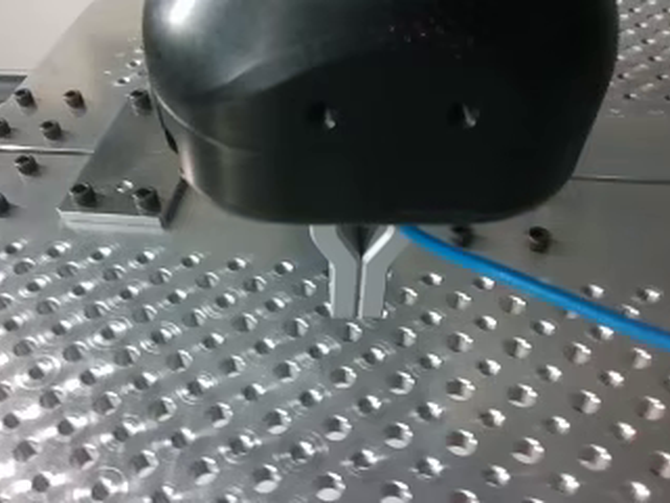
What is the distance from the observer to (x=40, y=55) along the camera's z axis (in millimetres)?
1688

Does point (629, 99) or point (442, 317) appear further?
point (629, 99)

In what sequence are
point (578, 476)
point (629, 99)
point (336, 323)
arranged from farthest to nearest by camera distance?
point (629, 99) > point (336, 323) > point (578, 476)

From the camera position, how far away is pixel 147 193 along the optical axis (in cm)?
28.8

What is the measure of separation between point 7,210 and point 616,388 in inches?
10.47

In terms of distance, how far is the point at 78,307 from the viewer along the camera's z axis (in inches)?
9.80

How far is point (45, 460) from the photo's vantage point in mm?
202

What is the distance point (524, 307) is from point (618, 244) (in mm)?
55

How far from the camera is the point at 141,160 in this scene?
0.31m

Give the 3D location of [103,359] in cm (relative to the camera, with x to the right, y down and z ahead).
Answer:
(-8.5, 4.0, 23.0)

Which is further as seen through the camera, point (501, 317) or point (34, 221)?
point (34, 221)

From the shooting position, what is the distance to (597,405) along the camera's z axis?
0.21m

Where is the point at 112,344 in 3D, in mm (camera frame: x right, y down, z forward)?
(-84, 35, 235)

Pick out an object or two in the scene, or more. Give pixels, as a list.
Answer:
- cable (572, 304)

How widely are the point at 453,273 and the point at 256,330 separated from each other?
0.08 m

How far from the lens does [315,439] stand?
8.09 inches

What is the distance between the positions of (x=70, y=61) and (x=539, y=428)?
0.34 meters

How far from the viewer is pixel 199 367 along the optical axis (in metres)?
0.23
